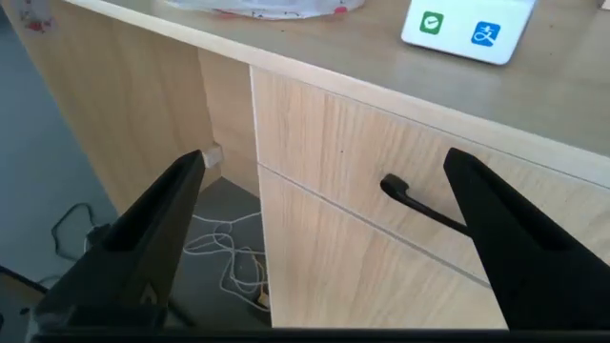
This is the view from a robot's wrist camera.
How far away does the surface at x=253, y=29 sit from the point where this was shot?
31.0 cm

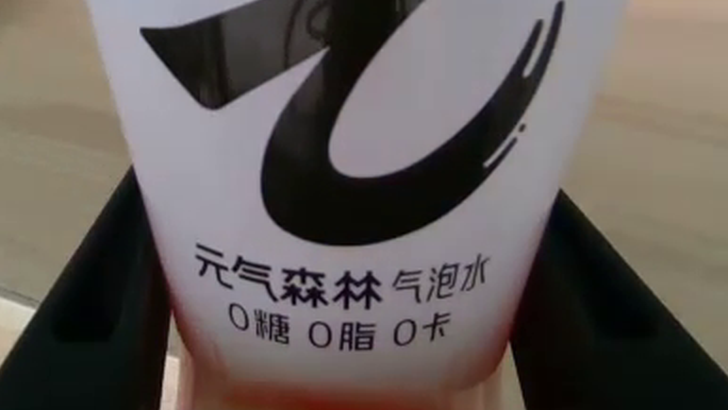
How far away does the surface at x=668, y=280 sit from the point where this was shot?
27.3 cm

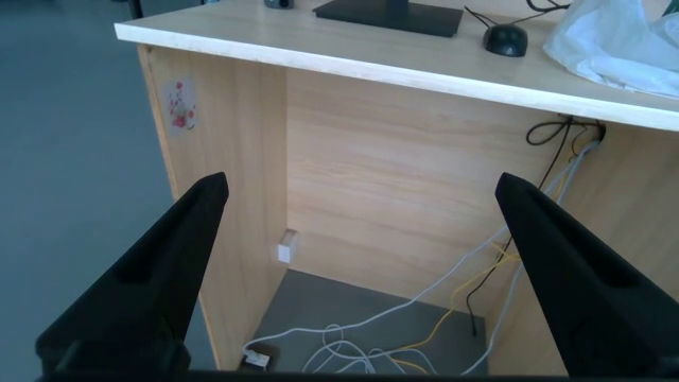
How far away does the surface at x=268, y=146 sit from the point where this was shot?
85.0 cm

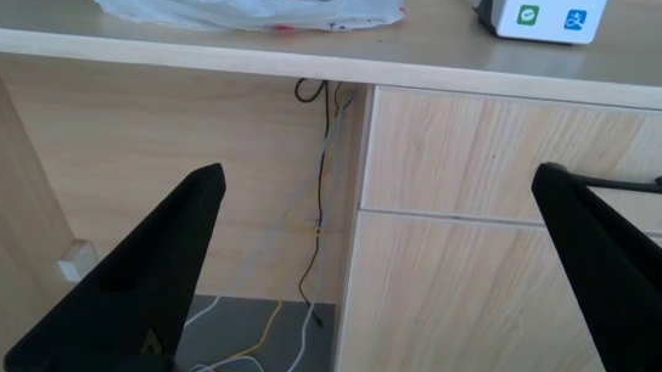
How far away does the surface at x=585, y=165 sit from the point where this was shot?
35.8 cm

